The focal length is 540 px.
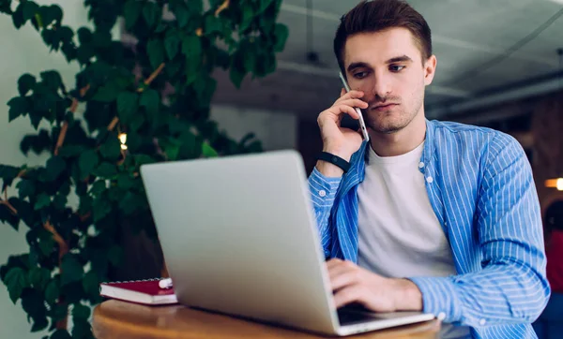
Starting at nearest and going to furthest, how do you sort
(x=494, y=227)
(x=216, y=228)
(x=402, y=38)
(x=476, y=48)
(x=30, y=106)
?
(x=216, y=228) < (x=494, y=227) < (x=402, y=38) < (x=30, y=106) < (x=476, y=48)

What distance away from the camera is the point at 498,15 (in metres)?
5.26

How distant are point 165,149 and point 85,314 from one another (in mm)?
694

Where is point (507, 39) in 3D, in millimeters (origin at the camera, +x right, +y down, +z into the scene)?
(2511, -1446, 6023)

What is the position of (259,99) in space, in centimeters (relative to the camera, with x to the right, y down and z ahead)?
(-40, -128, 993)

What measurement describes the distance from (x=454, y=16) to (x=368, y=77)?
4.37 meters

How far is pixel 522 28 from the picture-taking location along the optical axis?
18.5 feet

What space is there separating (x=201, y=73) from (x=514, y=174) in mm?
1343

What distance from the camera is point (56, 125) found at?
2.16m

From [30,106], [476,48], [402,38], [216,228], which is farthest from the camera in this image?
[476,48]

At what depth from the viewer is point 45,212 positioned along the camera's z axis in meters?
2.05

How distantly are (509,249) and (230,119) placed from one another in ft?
31.9

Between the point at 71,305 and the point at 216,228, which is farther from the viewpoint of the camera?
the point at 71,305

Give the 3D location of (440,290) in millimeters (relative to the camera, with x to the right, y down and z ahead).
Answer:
(252, 192, 857)

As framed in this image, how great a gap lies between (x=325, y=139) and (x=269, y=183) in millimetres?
725

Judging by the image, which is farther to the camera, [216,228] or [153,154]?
[153,154]

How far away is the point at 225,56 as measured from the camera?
2215 mm

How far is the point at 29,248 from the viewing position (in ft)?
7.09

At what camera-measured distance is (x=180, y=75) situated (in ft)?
7.04

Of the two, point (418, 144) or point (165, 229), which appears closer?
point (165, 229)

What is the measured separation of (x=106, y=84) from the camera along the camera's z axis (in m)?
2.01

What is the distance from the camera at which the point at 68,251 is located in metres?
2.16

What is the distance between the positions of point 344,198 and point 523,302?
0.57 metres
